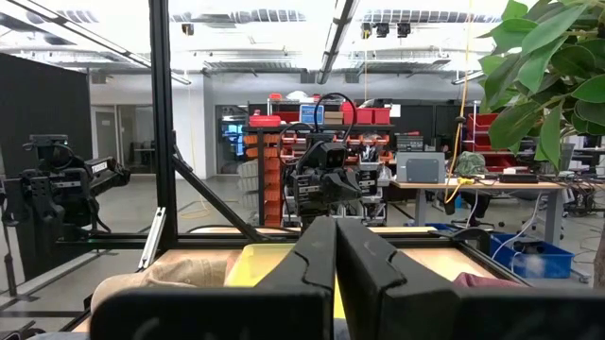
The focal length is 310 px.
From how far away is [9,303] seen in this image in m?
2.037

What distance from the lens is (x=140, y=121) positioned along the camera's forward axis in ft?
15.430

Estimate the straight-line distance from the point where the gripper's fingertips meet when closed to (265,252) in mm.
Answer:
532

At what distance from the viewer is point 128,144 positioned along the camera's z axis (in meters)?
4.711

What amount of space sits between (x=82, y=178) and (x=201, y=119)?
4.368 m

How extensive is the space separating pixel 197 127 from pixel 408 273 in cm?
516.4

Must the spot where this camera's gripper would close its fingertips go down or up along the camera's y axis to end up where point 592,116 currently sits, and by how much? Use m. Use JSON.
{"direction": "up", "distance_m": 0.057}

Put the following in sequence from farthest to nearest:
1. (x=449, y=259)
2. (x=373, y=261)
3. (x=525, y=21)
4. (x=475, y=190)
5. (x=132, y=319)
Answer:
1. (x=475, y=190)
2. (x=449, y=259)
3. (x=525, y=21)
4. (x=373, y=261)
5. (x=132, y=319)

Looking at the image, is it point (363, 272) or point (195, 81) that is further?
point (195, 81)

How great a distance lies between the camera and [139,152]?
4713 mm

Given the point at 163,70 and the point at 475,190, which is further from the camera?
the point at 475,190

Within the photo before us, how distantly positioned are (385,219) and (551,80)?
2.133m

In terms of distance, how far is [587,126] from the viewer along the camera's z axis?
8.67 inches

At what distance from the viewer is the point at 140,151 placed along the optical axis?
471.0cm

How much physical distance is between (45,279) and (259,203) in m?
1.769

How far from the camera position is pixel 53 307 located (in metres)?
1.991

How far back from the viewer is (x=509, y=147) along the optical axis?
263 millimetres

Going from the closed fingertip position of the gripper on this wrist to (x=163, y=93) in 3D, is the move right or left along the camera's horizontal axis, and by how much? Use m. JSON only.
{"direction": "left", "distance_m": 0.340}

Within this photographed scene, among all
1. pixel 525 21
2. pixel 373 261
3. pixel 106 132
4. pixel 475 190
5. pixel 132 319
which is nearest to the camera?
pixel 132 319

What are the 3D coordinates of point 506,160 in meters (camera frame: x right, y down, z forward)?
(2.371, -0.133, 3.541)

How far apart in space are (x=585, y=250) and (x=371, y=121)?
7.396 ft

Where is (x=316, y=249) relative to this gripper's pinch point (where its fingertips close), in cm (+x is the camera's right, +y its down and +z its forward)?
(-0.8, 0.0, -3.7)

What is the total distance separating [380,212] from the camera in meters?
2.266

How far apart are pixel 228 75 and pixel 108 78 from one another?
182.3 cm

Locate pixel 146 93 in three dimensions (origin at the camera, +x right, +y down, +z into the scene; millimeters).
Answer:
(-2453, -1202, 4684)

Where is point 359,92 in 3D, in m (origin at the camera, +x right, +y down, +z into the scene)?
(0.886, -1.269, 4.859)

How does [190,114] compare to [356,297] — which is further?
[190,114]
